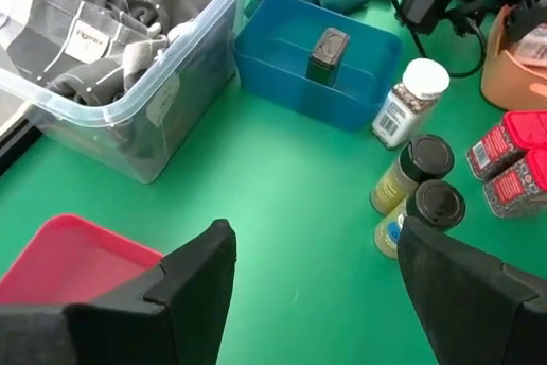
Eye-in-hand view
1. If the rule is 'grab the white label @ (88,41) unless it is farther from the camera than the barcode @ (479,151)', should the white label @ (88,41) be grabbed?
yes
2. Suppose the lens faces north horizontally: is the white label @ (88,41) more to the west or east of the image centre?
west
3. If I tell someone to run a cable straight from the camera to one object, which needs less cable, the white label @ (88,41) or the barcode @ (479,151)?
the white label
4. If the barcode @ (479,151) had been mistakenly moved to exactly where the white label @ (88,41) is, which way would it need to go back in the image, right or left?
right
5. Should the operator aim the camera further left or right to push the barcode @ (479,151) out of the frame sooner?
left
